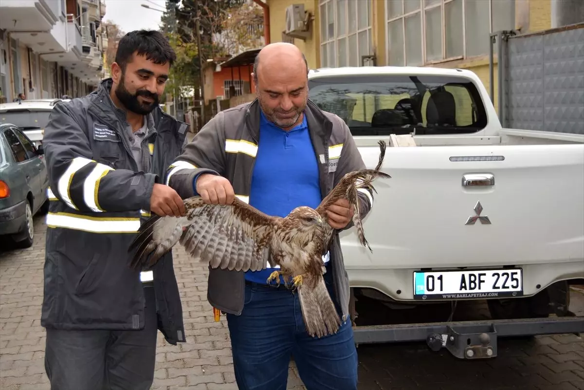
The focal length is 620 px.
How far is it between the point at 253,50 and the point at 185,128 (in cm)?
2060

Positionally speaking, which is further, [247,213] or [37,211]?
[37,211]

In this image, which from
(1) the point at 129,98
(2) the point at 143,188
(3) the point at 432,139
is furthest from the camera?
(3) the point at 432,139

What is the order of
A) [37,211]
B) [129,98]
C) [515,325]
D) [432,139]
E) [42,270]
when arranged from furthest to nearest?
1. [37,211]
2. [42,270]
3. [432,139]
4. [515,325]
5. [129,98]

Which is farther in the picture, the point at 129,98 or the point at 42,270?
the point at 42,270

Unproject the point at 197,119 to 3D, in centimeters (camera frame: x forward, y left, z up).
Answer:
(4128, 626, 502)

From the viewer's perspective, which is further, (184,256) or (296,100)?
(184,256)

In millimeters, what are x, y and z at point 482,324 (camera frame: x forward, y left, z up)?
(4059, -1239, -842)

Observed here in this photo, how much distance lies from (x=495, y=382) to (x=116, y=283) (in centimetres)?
321

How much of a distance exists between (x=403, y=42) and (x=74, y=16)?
2980cm

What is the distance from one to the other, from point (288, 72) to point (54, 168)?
3.64 feet

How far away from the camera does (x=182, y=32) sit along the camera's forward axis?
5006cm

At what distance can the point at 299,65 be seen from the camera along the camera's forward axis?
279 centimetres

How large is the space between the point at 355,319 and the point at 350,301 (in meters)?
1.03

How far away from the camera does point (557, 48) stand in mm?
7758

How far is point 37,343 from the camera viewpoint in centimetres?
579

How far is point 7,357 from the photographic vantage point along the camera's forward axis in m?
5.46

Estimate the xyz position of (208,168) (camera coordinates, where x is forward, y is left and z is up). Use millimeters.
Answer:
(2887, 386, 122)

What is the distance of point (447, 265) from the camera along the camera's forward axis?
3977mm

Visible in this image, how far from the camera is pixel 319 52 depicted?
78.0ft

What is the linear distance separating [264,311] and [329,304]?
0.32m

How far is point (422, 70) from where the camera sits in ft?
20.1

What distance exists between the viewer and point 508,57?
29.3 feet
